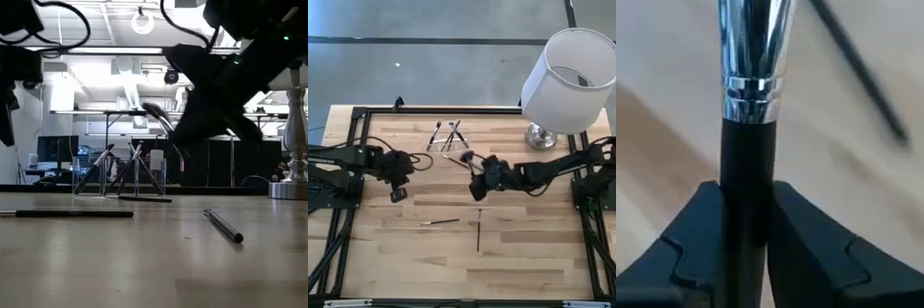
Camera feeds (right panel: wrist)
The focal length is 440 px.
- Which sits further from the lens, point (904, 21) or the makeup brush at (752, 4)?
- The more distant is point (904, 21).
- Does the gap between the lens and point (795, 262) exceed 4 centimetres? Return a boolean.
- True
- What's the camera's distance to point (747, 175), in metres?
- Approximately 0.092 metres.
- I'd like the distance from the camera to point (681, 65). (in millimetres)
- Roughly 246 millimetres.
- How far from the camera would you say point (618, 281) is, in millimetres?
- Roughly 59 millimetres from the viewpoint.
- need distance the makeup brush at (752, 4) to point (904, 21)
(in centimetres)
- Just about 15.8 centimetres.
